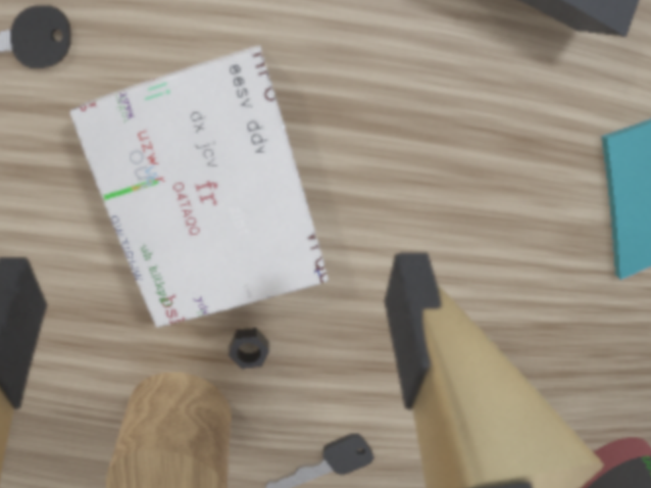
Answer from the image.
The gap from the gripper tips to the cylinder is around eighty-four millimetres.
The key located at <28, 38> is located one hundred five millimetres from the end effector's fingertips.
The left/right displacement of the box located at <202, 187> relative to the tool tip is six millimetres to the left.
The horizontal offset in the image from the tool tip to the nut located at <248, 357> is four millimetres to the right.
To center on the key located at <334, 459>, the arm must translate right.
Along where the gripper points, the separation between its tips and the nut located at <248, 357> is thirty-nine millimetres.
The spot at pixel <16, 451> is positioned to the gripper's left.
